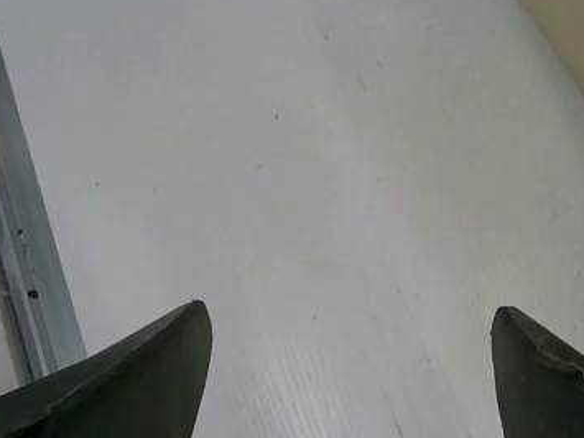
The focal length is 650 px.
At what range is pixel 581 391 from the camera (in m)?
0.09

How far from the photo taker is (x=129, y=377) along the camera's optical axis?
105 millimetres

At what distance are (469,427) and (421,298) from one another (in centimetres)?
7.3

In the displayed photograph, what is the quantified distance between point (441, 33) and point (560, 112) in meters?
0.08

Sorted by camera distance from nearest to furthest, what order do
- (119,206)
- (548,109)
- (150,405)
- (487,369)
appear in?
(150,405), (487,369), (548,109), (119,206)

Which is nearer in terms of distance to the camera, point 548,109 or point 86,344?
point 548,109

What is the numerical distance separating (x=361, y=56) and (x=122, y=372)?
0.32 meters

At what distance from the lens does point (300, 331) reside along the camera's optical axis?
1.182 feet

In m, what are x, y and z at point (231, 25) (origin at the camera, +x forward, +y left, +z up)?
(0.416, 0.037, 0.120)

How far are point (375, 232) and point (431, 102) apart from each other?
8.3cm

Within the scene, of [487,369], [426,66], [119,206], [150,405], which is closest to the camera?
[150,405]

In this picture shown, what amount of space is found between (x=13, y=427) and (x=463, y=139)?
0.32 meters

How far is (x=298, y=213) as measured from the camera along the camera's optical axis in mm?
376

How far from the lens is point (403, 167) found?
0.37m

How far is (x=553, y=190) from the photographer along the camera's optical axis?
34.2cm

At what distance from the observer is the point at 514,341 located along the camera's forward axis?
0.13m

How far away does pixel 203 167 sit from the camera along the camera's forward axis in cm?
39.8

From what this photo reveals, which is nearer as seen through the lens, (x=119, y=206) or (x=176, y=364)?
(x=176, y=364)

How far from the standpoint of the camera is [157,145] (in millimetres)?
409

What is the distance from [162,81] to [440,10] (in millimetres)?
176

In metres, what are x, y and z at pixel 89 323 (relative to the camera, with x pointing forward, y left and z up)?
(0.394, 0.117, -0.062)

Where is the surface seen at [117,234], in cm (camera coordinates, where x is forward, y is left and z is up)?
(40.2, 10.3, -1.0)

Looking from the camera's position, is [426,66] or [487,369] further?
[426,66]
